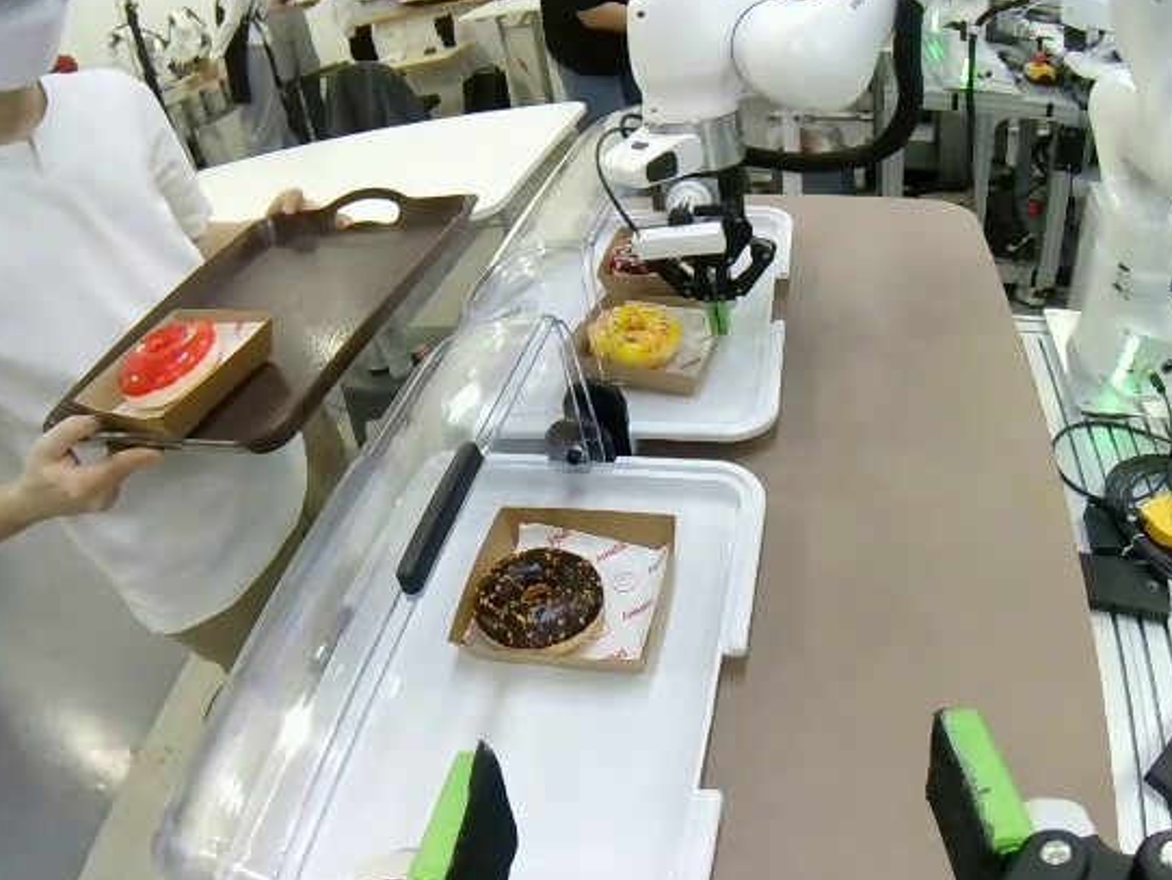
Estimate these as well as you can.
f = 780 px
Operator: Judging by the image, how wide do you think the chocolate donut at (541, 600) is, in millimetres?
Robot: About 92 millimetres.
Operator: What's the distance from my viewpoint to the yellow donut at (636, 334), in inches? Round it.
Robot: About 30 inches.
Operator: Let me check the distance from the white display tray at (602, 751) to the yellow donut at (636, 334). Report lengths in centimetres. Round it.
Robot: About 43 centimetres.
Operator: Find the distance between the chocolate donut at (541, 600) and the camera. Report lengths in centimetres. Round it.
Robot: About 55 centimetres.
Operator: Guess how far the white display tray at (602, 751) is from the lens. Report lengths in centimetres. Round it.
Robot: About 48 centimetres.
